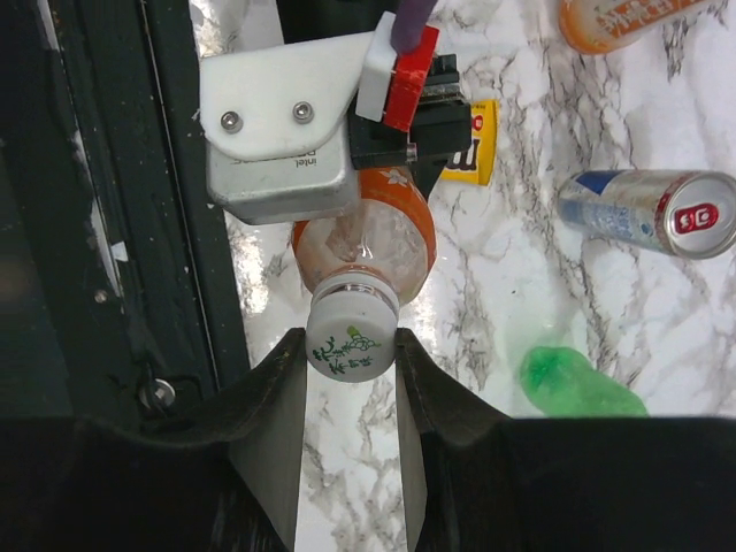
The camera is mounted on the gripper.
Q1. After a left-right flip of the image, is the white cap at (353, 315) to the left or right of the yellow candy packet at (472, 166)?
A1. right

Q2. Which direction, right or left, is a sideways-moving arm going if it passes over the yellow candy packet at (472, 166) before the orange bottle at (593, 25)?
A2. right

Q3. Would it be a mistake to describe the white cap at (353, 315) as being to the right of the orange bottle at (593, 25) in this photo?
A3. yes

